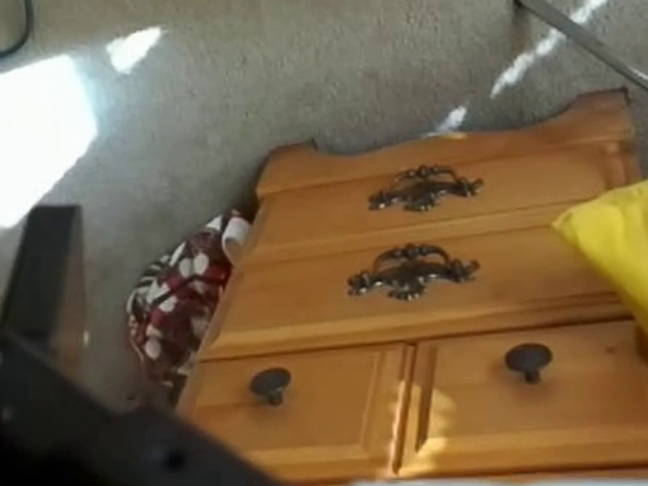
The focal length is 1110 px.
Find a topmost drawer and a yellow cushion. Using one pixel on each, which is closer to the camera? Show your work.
Topmost drawer: at (438, 185), depth ≈ 103.0 cm
Yellow cushion: at (619, 227), depth ≈ 71.0 cm
Comparison: 71.0 < 103.0
Closer: yellow cushion
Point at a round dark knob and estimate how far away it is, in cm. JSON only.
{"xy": [526, 359], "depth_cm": 75.3}
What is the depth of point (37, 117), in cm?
130.5
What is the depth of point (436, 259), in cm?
91.7
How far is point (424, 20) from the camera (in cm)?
111.4
